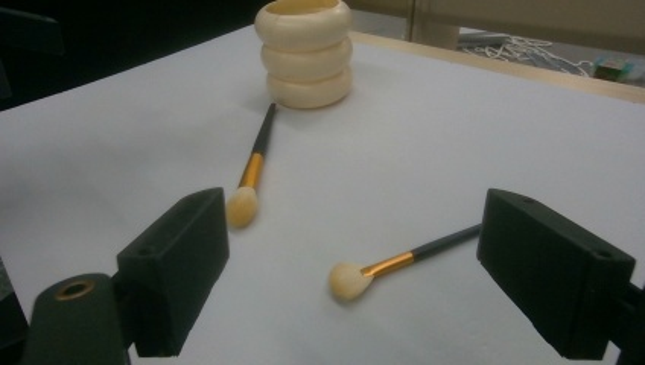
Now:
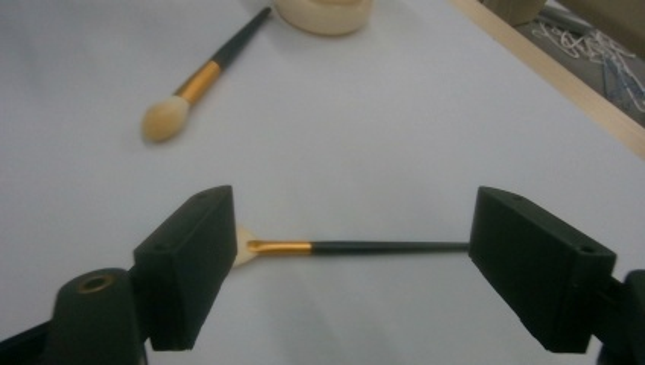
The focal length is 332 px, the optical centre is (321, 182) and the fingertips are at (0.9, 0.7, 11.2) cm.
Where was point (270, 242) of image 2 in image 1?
[377, 264]
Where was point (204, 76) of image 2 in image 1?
[255, 165]
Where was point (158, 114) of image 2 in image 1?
[237, 204]
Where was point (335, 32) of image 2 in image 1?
[332, 101]
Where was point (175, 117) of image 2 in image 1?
[250, 202]
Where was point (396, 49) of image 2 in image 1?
[384, 96]
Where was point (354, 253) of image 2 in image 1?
[447, 247]
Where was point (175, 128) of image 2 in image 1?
[254, 210]
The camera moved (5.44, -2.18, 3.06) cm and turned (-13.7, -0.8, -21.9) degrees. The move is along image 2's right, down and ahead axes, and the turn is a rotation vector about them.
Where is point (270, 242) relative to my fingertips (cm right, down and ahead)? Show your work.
Same point in image 1: (377, 264)
Lens distortion: small
Corrected for the turn = (377, 264) rotated by (13.7, 0.8, 21.9) degrees = (361, 200)
Shift in x = 361 - 270 = 91 px
Pixels from centre = 361 - 321 = 40 px
Depth = (focal length * move right - pixels from centre * move ahead) / shift = (332 * 5.44 - 40 * 3.06) / 91 = (1806.08 - 122.4) / 91 = 1683.68 / 91 = 18.5 cm
Right of the camera = (x - centre x) * depth / focal length = (270 - 321) * 18.5 / 332 = -2.8 cm
Down from the camera = (y - centre y) * depth / focal length = (242 - 182) * 18.5 / 332 = 3.3 cm
From the fingertips = (right, down, depth) - fingertips = (-2.8, 3.3, 18.5) - (0.9, 0.7, 11.2) = (-3.7, 2.6, 7.3) cm
Would closing now pinch that exact spot? no
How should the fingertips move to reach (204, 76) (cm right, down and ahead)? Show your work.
Same point in image 1: (255, 165)
Lens distortion: small
Corrected for the turn = (255, 165) rotated by (13.7, 0.8, 21.9) degrees = (284, 61)
Shift in x = 284 - 204 = 80 px
Pixels from centre = 284 - 321 = -37 px
Depth = (focal length * move right - pixels from centre * move ahead) / shift = (332 * 5.44 - (-37) * 3.06) / 80 = (1806.08 - (-113.22)) / 80 = 1919.3 / 80 = 24.0 cm
Right of the camera = (x - centre x) * depth / focal length = (204 - 321) * 24.0 / 332 = -8.5 cm
Down from the camera = (y - centre y) * depth / focal length = (76 - 182) * 24.0 / 332 = -7.7 cm
From the fingertips = (right, down, depth) - fingertips = (-8.5, -7.7, 24.0) - (0.9, 0.7, 11.2) = (-9.4, -8.4, 12.8) cm
Would closing now pinch that exact spot? no
